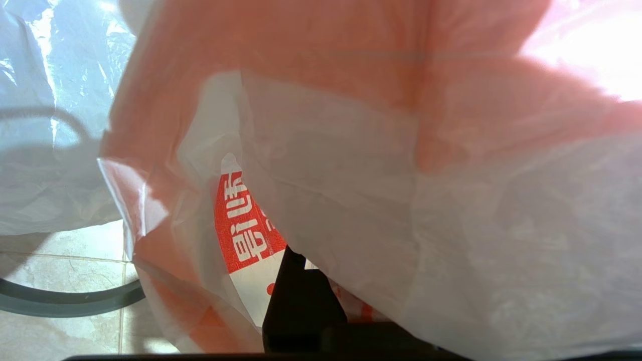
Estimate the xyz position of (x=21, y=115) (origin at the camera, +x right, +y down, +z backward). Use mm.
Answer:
(-179, -40, -200)

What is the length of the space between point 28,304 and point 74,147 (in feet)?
0.77

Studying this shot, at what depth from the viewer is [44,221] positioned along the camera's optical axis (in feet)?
0.73

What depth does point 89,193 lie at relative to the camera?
23.2 centimetres

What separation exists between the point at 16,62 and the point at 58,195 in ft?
0.27

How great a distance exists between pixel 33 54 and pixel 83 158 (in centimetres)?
6.6

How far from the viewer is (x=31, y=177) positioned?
0.21 meters

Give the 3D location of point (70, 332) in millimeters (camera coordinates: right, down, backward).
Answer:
(-276, 169, -367)

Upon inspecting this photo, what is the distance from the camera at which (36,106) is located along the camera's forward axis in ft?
0.67

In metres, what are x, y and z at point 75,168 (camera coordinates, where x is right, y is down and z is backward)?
(-0.163, -0.009, -0.222)

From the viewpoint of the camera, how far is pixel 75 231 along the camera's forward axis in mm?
332

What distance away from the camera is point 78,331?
368 mm

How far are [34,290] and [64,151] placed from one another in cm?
22.1

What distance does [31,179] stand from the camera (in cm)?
21.0

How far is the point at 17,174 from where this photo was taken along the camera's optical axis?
0.673 ft

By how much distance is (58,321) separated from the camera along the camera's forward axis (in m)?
0.36
